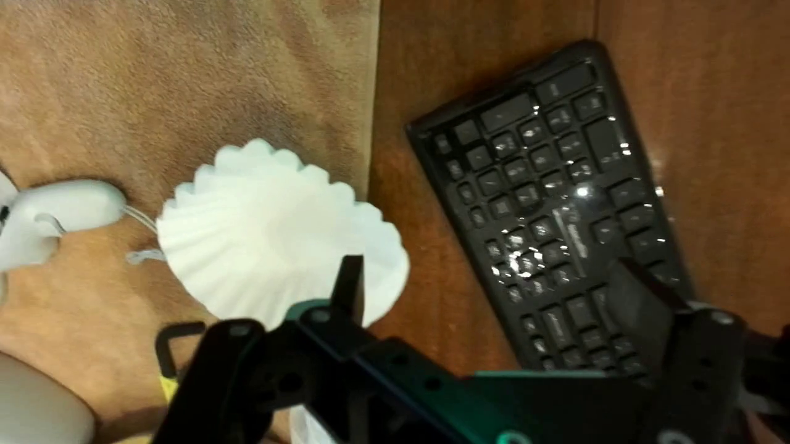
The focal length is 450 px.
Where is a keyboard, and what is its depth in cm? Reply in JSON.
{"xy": [528, 148], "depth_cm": 30.2}
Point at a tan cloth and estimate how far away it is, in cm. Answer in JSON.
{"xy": [144, 82], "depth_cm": 33.5}
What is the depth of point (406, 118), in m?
0.33
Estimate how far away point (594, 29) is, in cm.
29.3
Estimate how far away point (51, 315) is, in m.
0.41
